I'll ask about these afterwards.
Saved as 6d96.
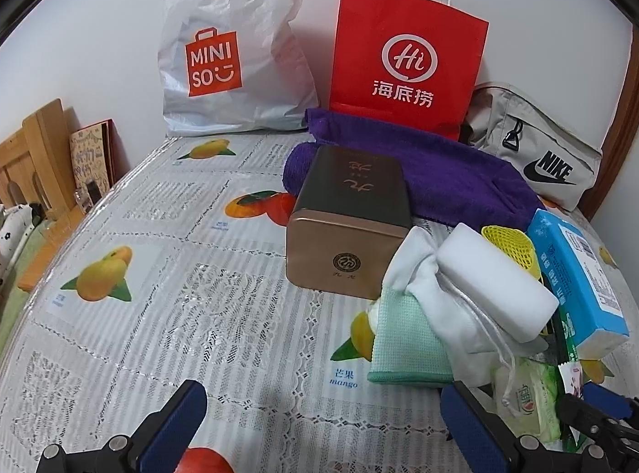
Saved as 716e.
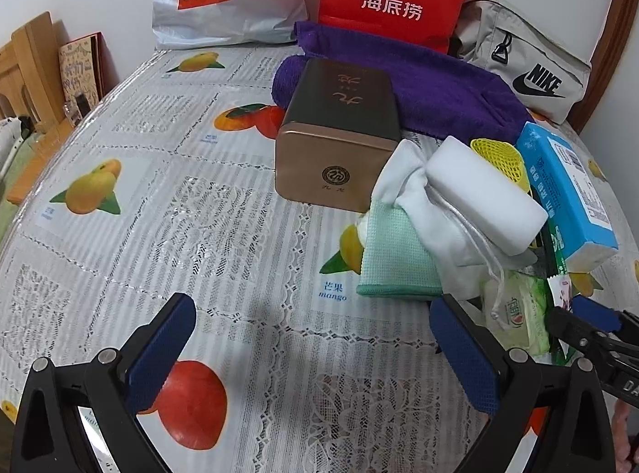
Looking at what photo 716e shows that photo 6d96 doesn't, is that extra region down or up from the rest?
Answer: down
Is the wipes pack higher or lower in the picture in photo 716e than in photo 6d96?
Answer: higher
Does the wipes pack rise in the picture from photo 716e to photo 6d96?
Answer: no
